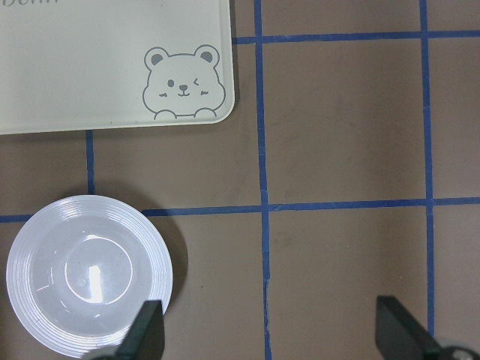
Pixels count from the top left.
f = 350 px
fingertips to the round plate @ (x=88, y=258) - 40.3 cm
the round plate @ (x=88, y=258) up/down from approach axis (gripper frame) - down: 8.9 cm
